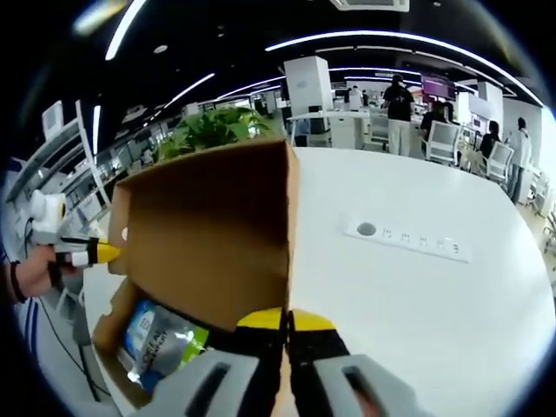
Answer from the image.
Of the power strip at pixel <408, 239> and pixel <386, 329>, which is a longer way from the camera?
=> power strip at pixel <408, 239>
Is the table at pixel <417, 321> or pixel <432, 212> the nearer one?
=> table at pixel <417, 321>
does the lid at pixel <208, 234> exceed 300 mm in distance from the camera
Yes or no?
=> no
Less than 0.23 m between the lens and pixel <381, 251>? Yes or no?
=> no
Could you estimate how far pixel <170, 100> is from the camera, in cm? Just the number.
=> 385.8
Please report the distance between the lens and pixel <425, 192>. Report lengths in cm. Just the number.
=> 42.9
